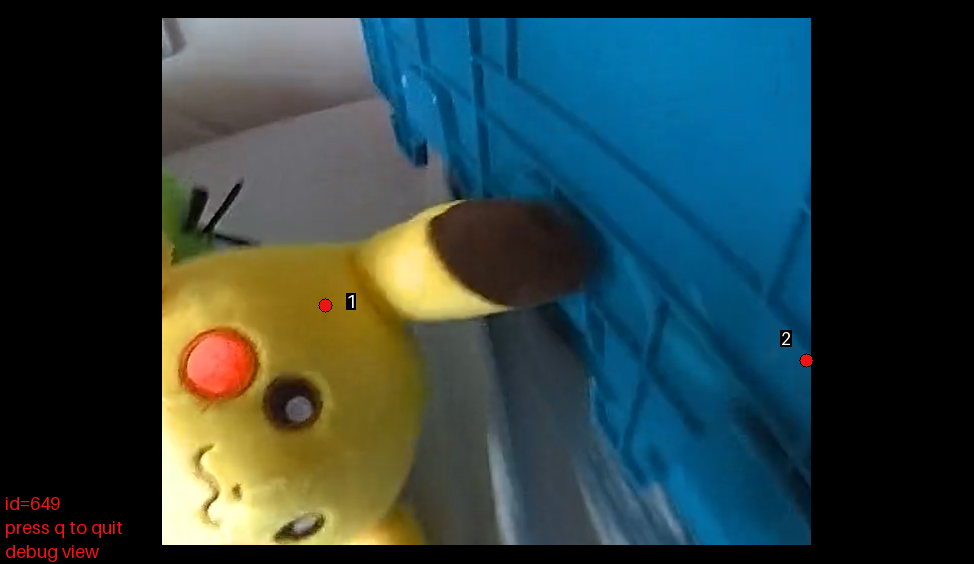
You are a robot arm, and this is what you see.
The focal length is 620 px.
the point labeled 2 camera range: 12.8 cm
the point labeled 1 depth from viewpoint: 21.7 cm
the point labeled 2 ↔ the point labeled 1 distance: 15.8 cm
